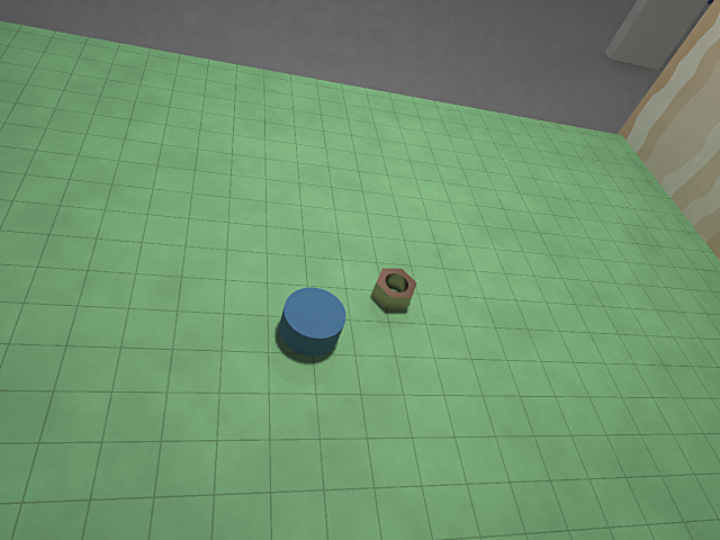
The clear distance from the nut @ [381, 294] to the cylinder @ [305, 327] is 5.3 cm.
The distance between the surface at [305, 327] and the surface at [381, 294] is 10.1 cm.
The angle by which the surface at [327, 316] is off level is 0°.
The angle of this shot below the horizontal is 45°.
